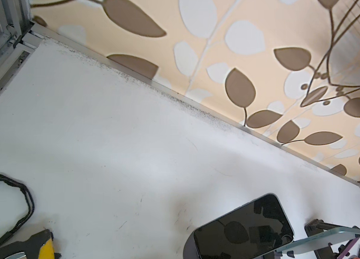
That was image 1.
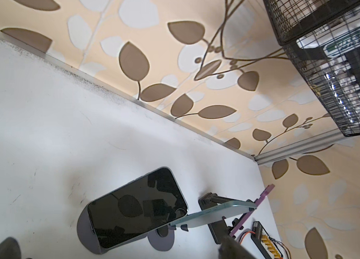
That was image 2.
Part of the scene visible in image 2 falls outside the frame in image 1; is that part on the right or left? right
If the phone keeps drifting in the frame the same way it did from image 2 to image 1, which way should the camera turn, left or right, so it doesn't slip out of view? right
